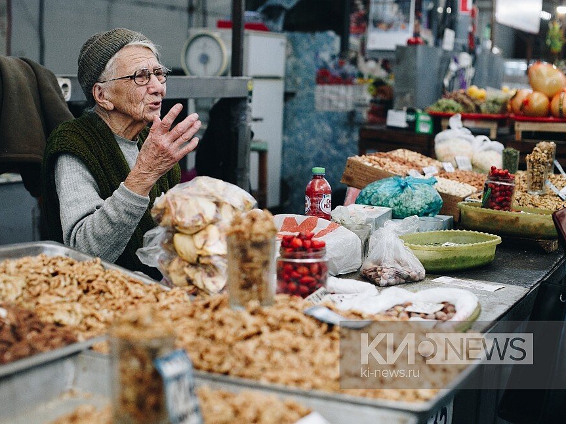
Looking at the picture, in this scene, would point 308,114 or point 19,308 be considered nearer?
point 19,308

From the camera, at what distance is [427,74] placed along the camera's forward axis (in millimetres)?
6651

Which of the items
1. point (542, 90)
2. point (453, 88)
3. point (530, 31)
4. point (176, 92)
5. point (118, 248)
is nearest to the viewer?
point (118, 248)

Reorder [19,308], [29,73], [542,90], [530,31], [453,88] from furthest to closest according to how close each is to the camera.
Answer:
[530,31] → [453,88] → [542,90] → [29,73] → [19,308]

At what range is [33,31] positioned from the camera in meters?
5.86

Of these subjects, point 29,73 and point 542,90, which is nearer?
point 29,73

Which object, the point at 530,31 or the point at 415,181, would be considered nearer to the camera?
the point at 415,181

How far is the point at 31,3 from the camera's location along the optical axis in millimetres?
5794

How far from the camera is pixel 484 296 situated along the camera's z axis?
85.4 inches

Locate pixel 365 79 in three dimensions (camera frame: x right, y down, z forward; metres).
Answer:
(1.01, -1.61, 7.92)

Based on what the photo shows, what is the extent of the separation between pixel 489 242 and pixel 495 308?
25.9 inches

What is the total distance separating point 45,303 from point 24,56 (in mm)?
4788

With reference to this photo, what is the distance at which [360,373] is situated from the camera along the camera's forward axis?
133 cm

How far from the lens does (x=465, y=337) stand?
61.5 inches

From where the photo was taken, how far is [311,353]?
136 cm

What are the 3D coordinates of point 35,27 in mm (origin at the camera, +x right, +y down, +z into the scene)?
(-2214, -1652, 5864)

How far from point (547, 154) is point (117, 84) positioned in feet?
7.24

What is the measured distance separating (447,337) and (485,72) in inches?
306

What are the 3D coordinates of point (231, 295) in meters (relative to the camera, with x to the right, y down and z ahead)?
(-0.12, 0.20, 1.55)

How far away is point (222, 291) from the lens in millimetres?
1835

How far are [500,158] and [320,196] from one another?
223cm

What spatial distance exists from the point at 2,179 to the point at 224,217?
12.5 feet

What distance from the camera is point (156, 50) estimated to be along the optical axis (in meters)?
2.67
